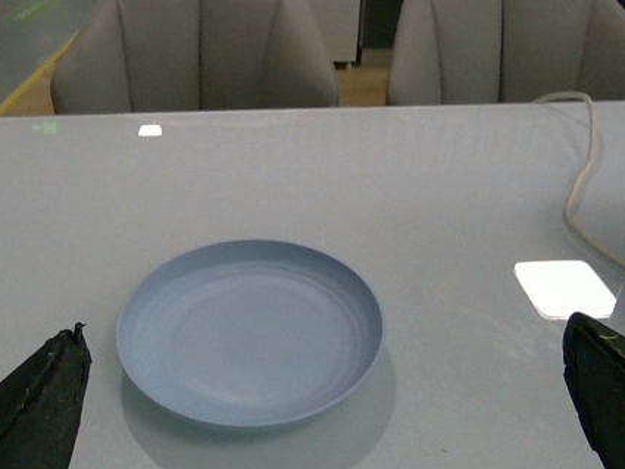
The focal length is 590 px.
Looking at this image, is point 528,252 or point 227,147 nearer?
point 528,252

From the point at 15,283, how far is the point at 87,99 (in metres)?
0.51

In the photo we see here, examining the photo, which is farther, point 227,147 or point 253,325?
point 227,147

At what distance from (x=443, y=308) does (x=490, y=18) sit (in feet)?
2.35

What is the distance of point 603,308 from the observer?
1.679 feet

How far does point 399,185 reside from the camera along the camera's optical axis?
67.7 cm

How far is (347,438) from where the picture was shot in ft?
1.29

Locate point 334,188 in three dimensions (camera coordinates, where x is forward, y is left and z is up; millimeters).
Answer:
(666, -24, 52)

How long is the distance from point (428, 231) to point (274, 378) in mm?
245

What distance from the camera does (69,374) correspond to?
91 millimetres

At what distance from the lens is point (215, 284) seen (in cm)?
50.8

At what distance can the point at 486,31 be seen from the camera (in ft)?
3.38

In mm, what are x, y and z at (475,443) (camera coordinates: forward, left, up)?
(397, -104, -134)

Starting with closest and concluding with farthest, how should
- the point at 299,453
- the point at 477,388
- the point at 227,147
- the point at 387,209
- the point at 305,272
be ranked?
1. the point at 299,453
2. the point at 477,388
3. the point at 305,272
4. the point at 387,209
5. the point at 227,147

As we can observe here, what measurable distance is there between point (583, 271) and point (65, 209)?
20.33 inches

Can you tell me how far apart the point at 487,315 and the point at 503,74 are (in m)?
0.69

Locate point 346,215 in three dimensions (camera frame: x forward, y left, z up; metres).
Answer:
(0.619, -0.034, 0.020)

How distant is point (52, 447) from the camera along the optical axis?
0.09 m

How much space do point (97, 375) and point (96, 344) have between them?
0.03 meters

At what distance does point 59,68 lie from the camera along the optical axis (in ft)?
3.03

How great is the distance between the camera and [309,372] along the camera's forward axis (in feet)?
1.43

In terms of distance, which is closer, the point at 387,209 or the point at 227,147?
the point at 387,209

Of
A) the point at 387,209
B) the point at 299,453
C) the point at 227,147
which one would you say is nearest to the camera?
the point at 299,453
